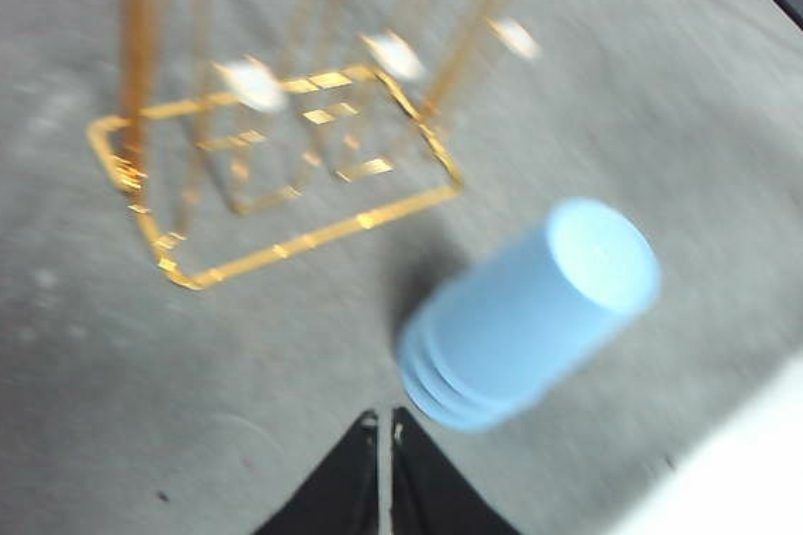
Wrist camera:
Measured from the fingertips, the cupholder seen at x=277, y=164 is 349 mm away.
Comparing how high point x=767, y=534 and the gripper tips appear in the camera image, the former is lower.
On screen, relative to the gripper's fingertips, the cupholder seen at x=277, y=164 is higher.
